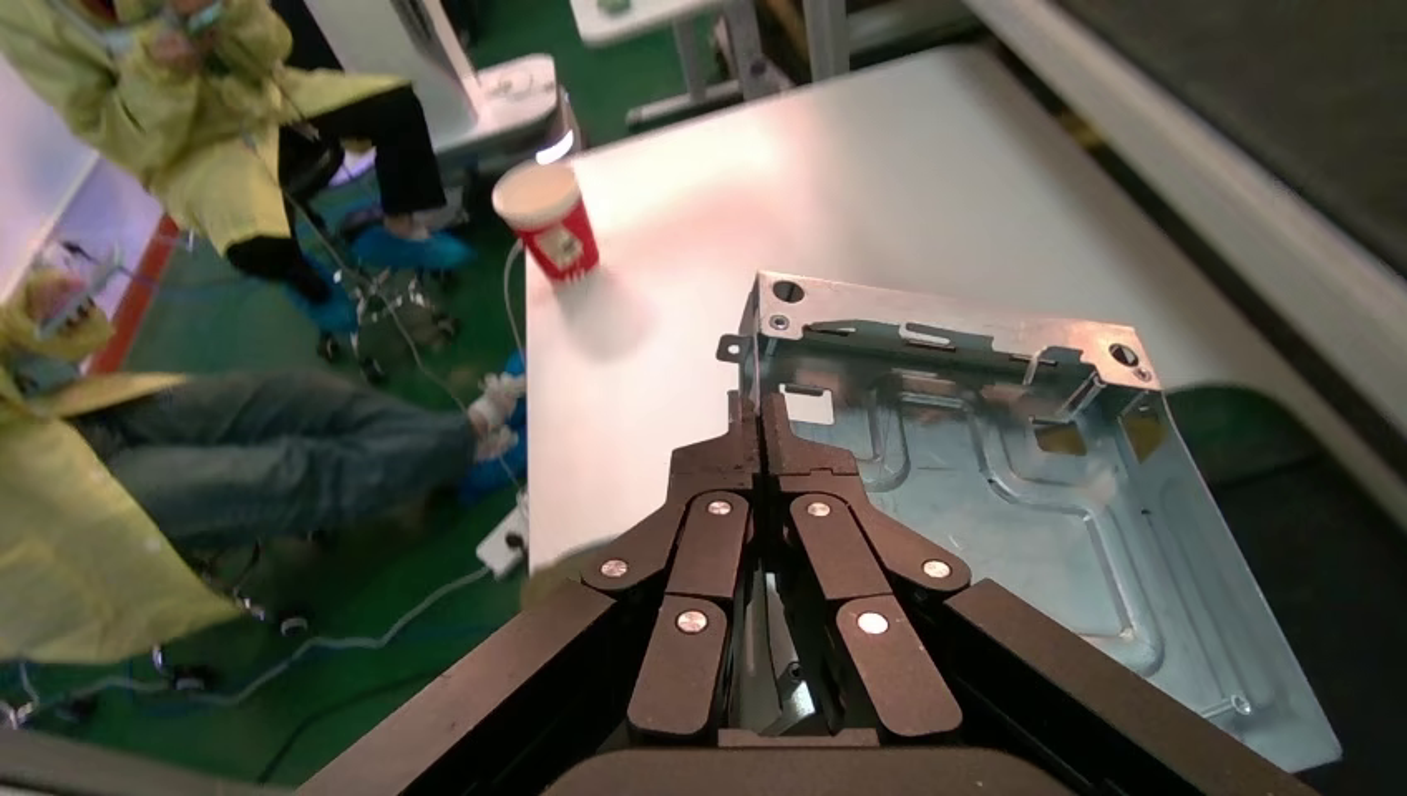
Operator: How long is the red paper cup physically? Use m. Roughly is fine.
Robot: 0.12 metres
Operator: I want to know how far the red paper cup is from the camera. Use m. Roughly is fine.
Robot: 0.65 metres
